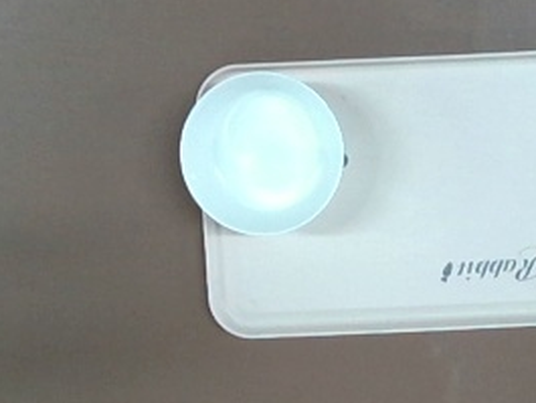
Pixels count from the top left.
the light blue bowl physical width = 11.9 cm
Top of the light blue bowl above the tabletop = 4.6 cm
